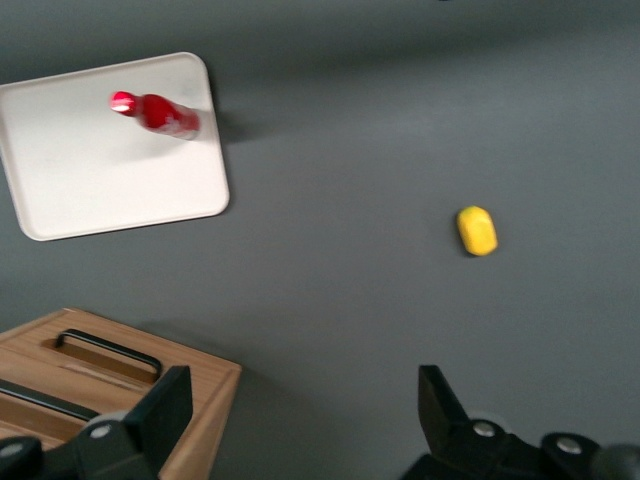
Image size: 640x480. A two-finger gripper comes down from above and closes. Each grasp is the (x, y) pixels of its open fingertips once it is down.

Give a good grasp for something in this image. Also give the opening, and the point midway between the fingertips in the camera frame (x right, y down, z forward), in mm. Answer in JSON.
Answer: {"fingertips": [[474, 257], [477, 202]], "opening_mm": 90, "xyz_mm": [247, -16, 628]}

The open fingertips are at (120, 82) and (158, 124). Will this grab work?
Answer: Yes

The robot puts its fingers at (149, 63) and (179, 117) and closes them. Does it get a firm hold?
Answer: No

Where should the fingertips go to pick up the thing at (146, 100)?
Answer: [[137, 128], [148, 90]]

